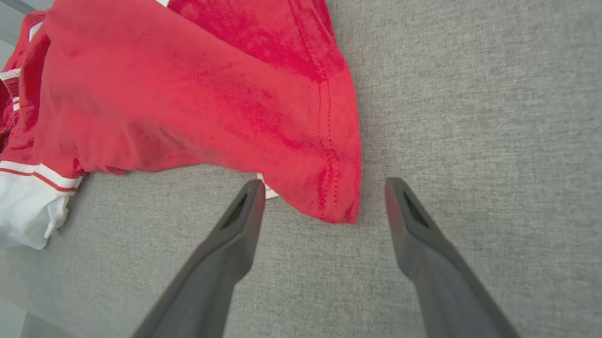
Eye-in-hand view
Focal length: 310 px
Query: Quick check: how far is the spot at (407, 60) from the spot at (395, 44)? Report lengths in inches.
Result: Approximately 0.4 inches
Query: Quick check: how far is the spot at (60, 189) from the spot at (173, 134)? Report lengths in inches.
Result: Approximately 6.3 inches
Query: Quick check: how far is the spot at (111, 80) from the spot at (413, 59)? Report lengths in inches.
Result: Approximately 7.3 inches
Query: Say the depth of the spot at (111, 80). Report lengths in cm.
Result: Approximately 19.7 centimetres
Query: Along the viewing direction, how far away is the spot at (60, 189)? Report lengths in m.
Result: Approximately 0.257 metres
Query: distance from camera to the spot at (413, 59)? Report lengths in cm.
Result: Approximately 14.2 centimetres
